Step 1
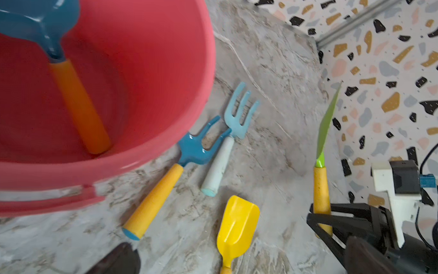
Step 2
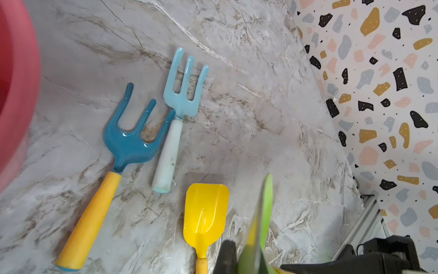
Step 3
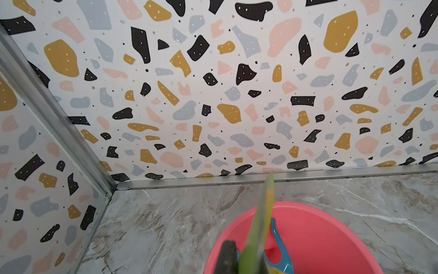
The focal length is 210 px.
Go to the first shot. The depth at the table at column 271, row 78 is 51.7 cm.
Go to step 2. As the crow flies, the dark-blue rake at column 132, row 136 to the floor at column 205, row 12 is 28.0 cm.
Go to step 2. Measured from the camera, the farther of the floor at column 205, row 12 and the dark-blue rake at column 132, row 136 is the floor.
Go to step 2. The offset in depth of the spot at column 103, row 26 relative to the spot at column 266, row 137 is -12.3 cm.
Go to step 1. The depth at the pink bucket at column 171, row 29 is 21.5 cm.
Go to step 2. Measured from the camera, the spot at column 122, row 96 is 32.7 cm away.
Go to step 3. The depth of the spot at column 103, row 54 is 40.9 cm.
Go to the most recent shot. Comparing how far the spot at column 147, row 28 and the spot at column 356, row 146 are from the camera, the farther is the spot at column 356, row 146.
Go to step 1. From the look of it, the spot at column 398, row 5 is 56.9 cm from the camera.
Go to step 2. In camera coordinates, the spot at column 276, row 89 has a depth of 50.3 cm.
